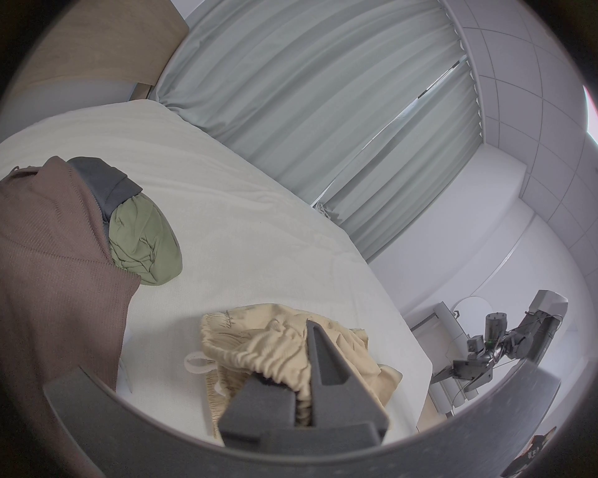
Is the spot at 339,152 less than 200 cm out from the lens?
A) Yes
B) No
=> A)
Does the camera see the spot at 281,257 from a shorter distance than the spot at 419,352?
A) Yes
B) No
=> A)
What is the range offset of the spot at 249,194 behind the spot at 198,302?
A) 83.5 cm
B) 39.5 cm
C) 18.7 cm
=> B)
closest to cam between the spot at 270,91 and the spot at 278,291?
A) the spot at 270,91
B) the spot at 278,291
=> B)
